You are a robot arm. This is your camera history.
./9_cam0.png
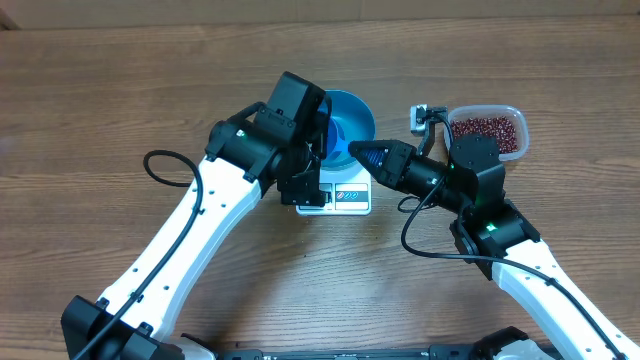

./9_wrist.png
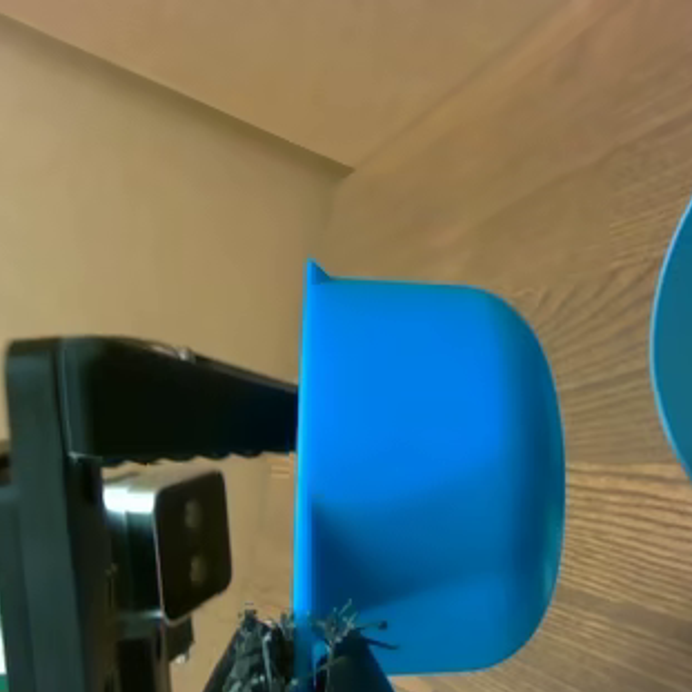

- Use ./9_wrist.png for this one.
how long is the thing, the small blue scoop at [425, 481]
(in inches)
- Approx. 2.5 in.
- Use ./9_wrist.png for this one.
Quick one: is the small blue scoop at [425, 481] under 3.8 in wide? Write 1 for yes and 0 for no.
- 1
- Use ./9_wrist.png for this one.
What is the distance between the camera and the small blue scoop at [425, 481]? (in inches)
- Approx. 4.2 in.
